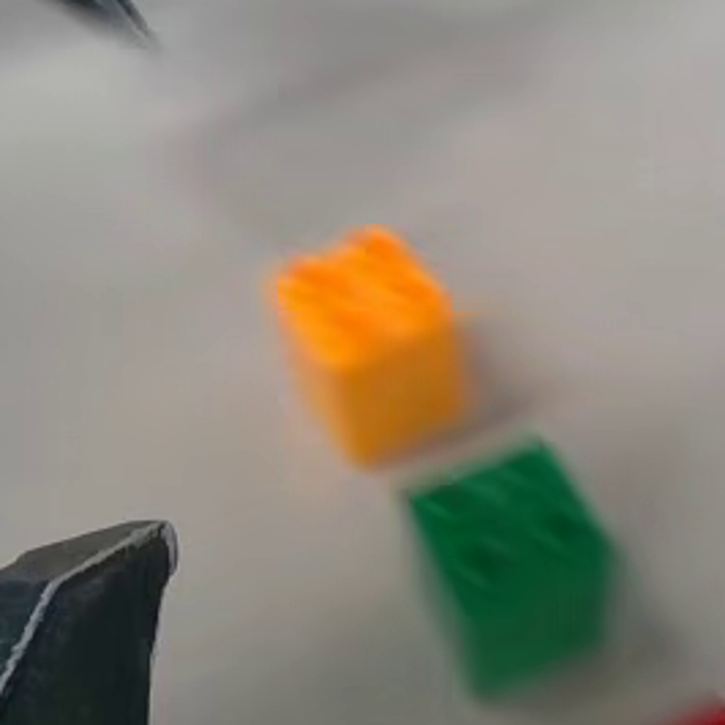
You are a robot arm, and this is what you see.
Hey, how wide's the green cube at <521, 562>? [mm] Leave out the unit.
31
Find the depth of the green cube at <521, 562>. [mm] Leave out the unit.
192
